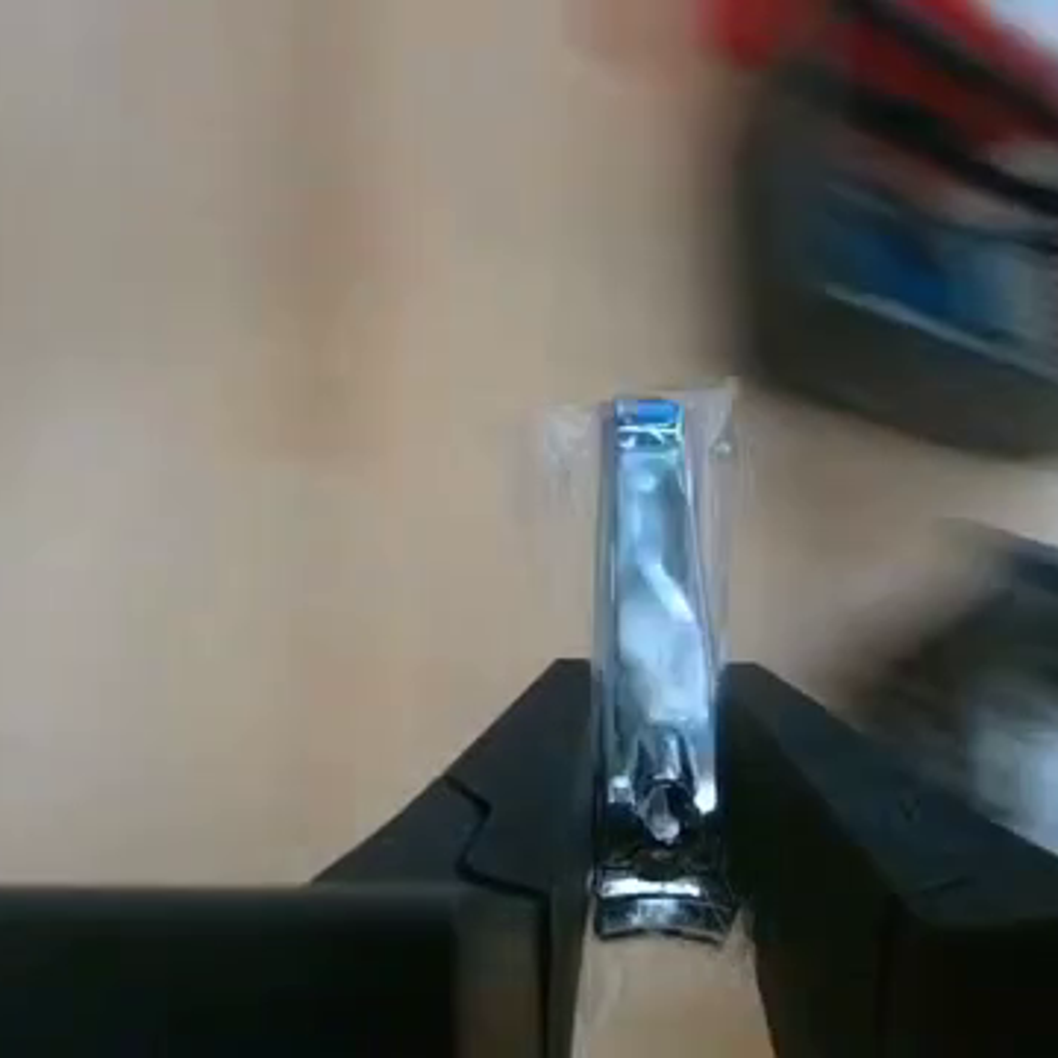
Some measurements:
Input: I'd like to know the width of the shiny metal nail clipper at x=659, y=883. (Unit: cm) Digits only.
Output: 1.2
